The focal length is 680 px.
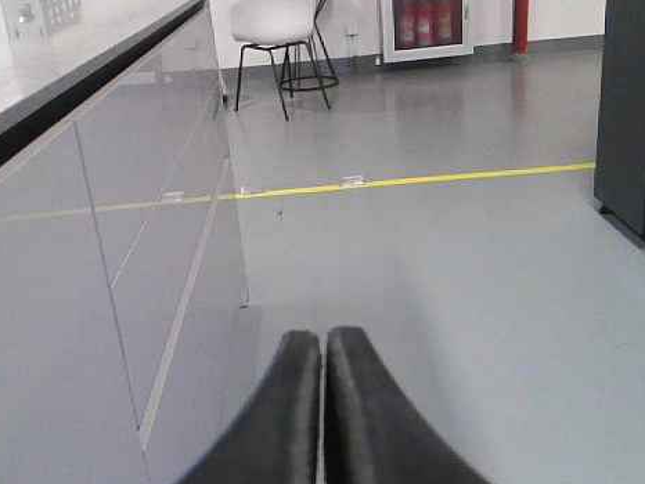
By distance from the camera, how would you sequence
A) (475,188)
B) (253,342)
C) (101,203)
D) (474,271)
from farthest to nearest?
(475,188)
(474,271)
(253,342)
(101,203)

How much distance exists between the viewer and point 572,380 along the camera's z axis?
5.262ft

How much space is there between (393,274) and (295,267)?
1.075 ft

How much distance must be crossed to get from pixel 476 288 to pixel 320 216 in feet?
2.639

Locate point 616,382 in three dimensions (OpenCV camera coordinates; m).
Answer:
(0.665, 0.317, 1.584)

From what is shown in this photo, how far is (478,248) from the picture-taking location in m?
2.266

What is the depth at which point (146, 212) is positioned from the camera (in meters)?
0.910

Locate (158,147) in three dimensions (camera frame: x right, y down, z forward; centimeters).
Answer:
(-24.1, -13.9, 100.0)

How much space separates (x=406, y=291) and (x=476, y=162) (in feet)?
3.988

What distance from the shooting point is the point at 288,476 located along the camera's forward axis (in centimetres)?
7.5

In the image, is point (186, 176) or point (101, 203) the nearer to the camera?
point (101, 203)

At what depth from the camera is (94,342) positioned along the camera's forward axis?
705 mm

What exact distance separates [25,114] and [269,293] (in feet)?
5.086

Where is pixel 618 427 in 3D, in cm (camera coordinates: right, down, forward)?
(61.2, 38.4, 145.6)

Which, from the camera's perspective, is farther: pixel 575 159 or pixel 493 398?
pixel 575 159

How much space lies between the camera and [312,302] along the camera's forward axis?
2036 mm

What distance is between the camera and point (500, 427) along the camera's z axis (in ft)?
4.869

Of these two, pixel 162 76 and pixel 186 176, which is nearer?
pixel 162 76

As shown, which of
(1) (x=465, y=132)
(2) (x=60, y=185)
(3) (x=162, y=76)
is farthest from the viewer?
(1) (x=465, y=132)

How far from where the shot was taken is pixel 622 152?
2.199 m

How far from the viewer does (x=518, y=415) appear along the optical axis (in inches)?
59.67

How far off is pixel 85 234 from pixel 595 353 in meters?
1.371
